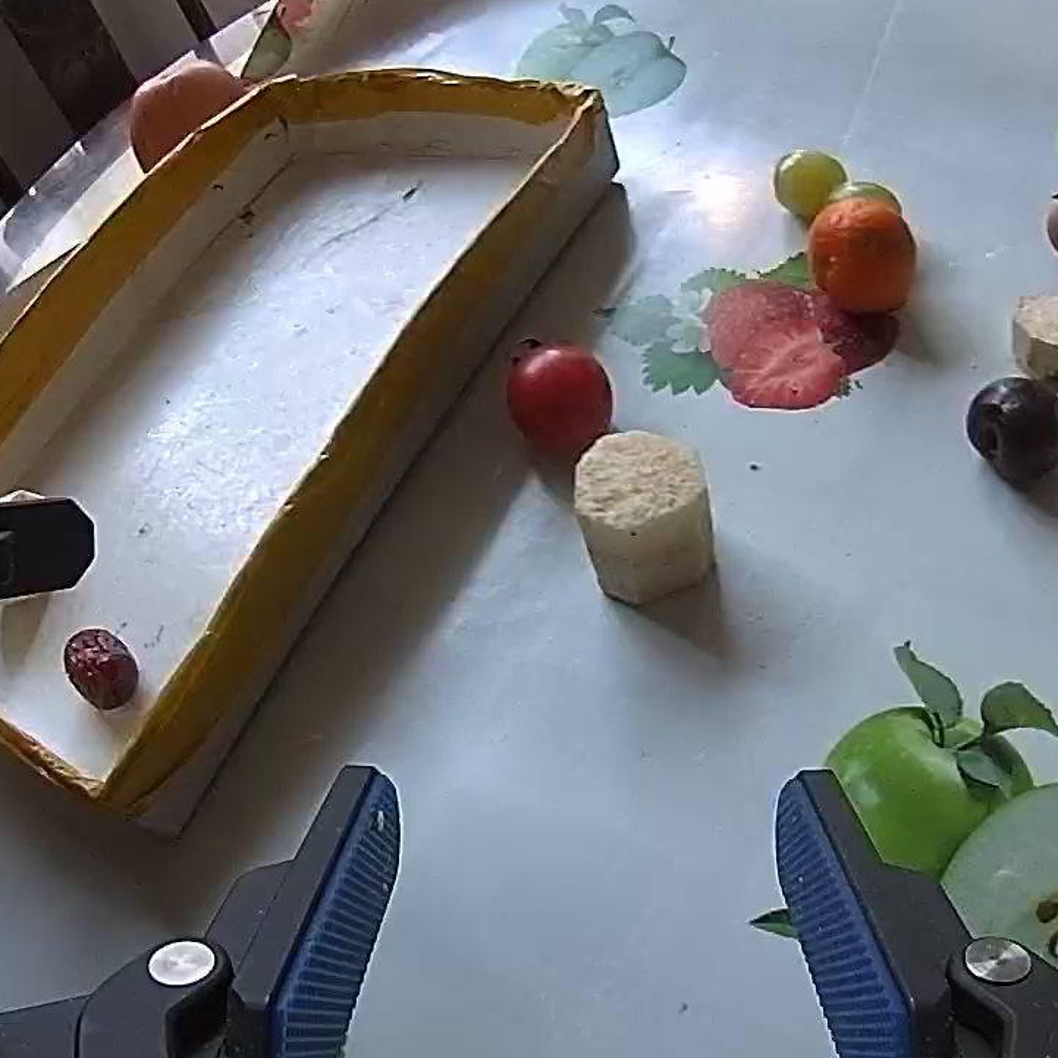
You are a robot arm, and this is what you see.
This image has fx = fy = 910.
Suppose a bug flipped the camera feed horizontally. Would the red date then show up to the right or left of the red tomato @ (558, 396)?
Right
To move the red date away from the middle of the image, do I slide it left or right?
Left
